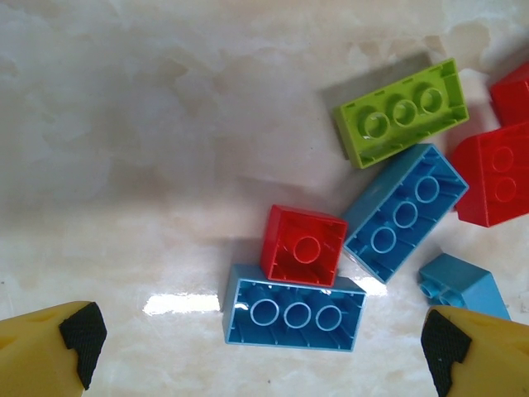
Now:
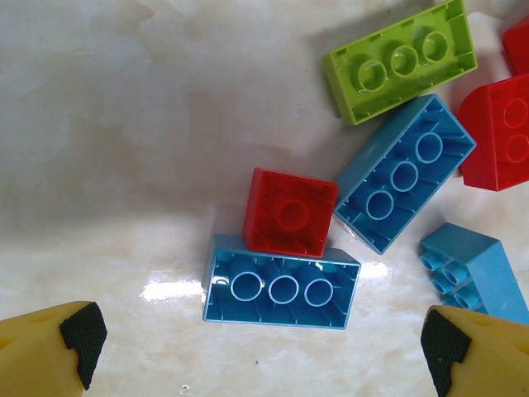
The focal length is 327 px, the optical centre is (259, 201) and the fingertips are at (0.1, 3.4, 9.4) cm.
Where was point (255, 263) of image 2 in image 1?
[270, 289]
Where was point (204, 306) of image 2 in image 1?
[226, 330]
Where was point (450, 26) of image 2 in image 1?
[445, 82]
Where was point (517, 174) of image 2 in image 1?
[505, 212]
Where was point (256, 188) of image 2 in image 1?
[275, 225]
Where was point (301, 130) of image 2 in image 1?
[313, 171]
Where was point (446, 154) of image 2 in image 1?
[442, 194]
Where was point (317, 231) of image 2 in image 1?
[328, 263]
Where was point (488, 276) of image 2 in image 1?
[481, 304]
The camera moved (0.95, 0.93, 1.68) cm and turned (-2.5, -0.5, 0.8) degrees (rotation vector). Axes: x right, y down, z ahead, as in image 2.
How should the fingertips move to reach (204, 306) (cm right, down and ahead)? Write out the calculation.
Same point in image 1: (226, 330)
Lens distortion: small
Without the rotation = (226, 330) rotated by (2.5, 0.5, -0.8) degrees = (231, 314)
Parallax in x = 231 - 204 = 27 px
Pixels from centre = 231 - 259 = -28 px
Depth = (focal length * move right - pixels from centre * move ahead) / parallax = (327 * 0.95 - (-28) * 1.68) / 27 = (310.65 - (-47.04)) / 27 = 357.69 / 27 = 13.2 cm
Right of the camera = (x - centre x) * depth / focal length = (204 - 259) * 13.2 / 327 = -2.2 cm
Down from the camera = (y - centre y) * depth / focal length = (306 - 201) * 13.2 / 327 = 4.2 cm
Offset = (right, down, depth) - fingertips = (-2.2, 4.2, 13.2) - (0.1, 3.4, 9.4) = (-2.3, 0.8, 3.8) cm
Would the fingertips close on that exact spot? no
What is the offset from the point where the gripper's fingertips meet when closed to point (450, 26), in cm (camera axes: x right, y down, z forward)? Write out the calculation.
Same point in image 1: (445, 82)
Lens distortion: small
Without the rotation = (445, 82) rotated by (2.5, 0.5, -0.8) degrees = (450, 62)
Parallax in y = 62 - 26 = 36 px
Pixels from centre = 62 - 201 = -139 px
Depth = (focal length * move down - pixels from centre * move ahead) / parallax = (327 * 0.93 - (-139) * 1.68) / 36 = (304.11 - (-233.52)) / 36 = 537.63 / 36 = 14.9 cm
Right of the camera: about 8.9 cm
Down from the camera: about -8.1 cm
Offset = (right, down, depth) - fingertips = (8.9, -8.1, 14.9) - (0.1, 3.4, 9.4) = (8.8, -11.5, 5.5) cm
Would the fingertips close on that exact spot? no
